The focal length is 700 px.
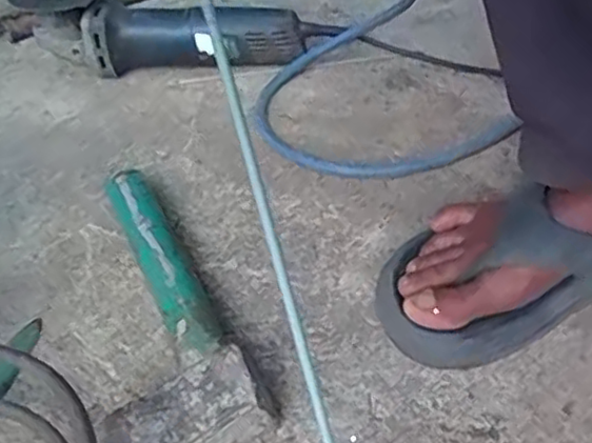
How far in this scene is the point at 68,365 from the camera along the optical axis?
0.462 m

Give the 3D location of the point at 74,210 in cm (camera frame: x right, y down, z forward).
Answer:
(-18.3, -0.9, 58.8)

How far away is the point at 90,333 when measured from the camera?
483 mm

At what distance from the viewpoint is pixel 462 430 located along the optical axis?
40.0 cm

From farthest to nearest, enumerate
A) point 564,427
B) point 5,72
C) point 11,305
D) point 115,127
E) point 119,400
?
point 5,72
point 115,127
point 11,305
point 119,400
point 564,427

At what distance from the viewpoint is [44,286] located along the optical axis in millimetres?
521

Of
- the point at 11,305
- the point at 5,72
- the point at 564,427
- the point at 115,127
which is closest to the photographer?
the point at 564,427

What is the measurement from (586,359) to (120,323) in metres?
0.307

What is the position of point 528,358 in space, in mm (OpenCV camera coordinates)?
(146, 86, 434)

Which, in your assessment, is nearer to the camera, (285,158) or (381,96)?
(285,158)

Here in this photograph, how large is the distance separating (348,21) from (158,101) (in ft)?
0.843

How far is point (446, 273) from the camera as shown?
44.5cm

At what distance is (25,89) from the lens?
2.467 feet

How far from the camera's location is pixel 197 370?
16.11 inches

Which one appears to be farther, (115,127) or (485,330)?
(115,127)

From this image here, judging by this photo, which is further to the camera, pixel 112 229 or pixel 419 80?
pixel 419 80

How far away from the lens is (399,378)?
0.432 metres

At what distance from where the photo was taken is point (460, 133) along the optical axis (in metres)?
0.621

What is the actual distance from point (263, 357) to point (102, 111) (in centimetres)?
35.8

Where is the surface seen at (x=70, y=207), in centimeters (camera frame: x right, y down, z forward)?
(-18.7, -1.1, 59.1)

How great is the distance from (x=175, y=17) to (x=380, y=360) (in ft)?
1.480

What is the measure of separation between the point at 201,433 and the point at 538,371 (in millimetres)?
207

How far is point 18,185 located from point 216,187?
17.4 centimetres
